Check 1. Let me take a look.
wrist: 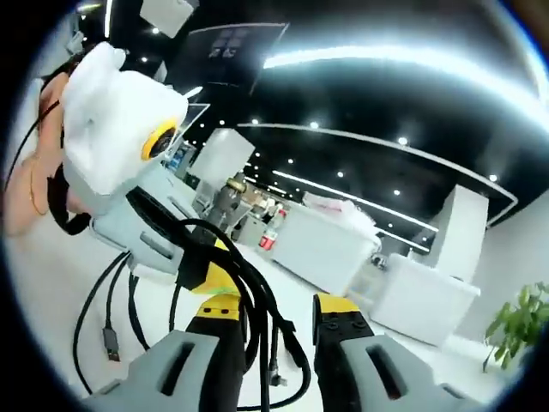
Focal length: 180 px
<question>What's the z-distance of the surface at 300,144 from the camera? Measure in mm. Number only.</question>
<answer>3971</answer>
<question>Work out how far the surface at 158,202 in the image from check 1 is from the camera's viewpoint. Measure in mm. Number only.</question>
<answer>109</answer>
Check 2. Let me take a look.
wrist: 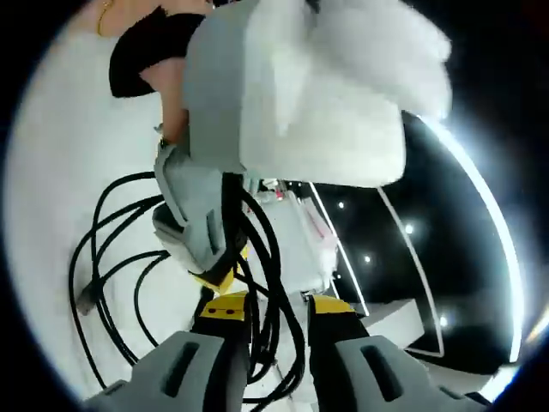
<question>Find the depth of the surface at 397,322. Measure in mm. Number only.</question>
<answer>1912</answer>
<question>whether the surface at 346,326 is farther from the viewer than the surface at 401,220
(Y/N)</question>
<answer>N</answer>
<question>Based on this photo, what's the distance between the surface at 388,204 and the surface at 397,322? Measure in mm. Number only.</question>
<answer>1855</answer>
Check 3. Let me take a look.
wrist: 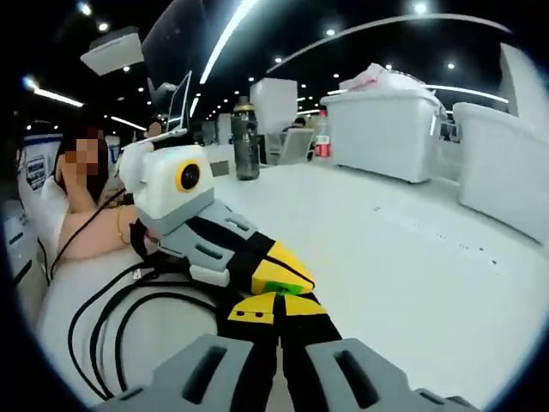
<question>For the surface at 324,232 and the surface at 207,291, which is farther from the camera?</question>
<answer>surface at 324,232</answer>
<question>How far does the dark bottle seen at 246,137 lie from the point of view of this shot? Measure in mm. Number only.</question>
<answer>457</answer>
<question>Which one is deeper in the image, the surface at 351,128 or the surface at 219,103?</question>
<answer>surface at 219,103</answer>
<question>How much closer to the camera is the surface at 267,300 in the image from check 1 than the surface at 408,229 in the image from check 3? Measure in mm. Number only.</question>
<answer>123</answer>
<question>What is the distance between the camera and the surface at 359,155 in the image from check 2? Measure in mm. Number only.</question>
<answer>42</answer>
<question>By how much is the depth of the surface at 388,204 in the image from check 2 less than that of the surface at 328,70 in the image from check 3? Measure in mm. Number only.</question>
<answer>918</answer>
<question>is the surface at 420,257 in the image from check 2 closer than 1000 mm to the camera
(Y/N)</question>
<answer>N</answer>
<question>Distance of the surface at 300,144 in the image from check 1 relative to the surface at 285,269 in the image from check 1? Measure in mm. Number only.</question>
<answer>3669</answer>
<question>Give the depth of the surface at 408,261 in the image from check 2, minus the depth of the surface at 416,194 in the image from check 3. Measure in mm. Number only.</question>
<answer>2134</answer>
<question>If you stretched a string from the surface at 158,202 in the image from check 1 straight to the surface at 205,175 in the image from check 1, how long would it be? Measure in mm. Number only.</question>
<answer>4508</answer>
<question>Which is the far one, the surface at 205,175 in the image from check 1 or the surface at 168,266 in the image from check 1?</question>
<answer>surface at 205,175 in the image from check 1</answer>
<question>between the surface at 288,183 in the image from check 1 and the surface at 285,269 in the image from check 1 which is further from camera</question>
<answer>surface at 288,183 in the image from check 1</answer>
